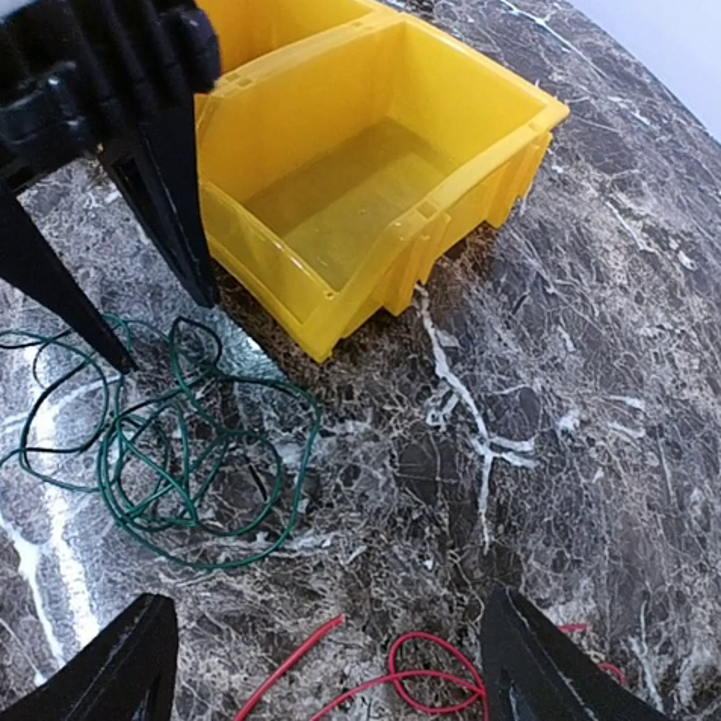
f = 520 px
does the gripper need to shift left to line up with the yellow bin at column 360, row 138
True or false?
=> False.
On the wrist camera, does the arm need to shift up or down to be pointed dead at the yellow bin?
=> Looks like up.
how much further does the gripper need to advance to be level with the yellow bin
Use cm.
=> It's 27.9 cm.
